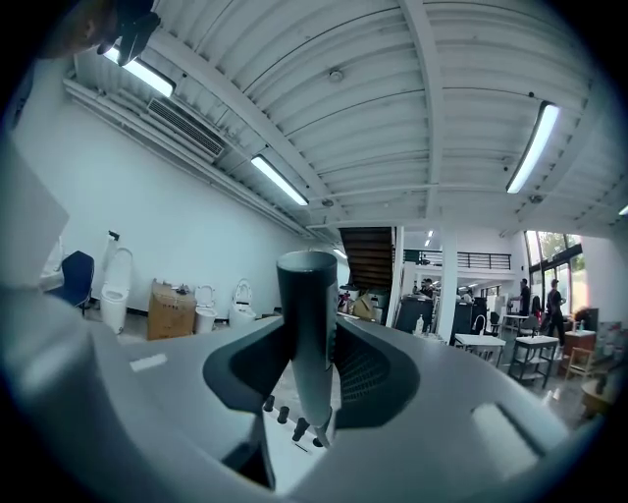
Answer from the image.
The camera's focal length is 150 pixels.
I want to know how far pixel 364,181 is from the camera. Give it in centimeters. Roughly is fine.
Pixel 364,181 sits about 215cm away.
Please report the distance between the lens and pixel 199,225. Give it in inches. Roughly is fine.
That's 89in.
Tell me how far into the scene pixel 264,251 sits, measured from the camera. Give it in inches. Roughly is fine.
Depth: 137in.
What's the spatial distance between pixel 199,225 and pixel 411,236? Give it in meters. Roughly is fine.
8.20m
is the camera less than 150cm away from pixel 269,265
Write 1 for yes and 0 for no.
0
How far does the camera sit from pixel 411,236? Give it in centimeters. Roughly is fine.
661cm.
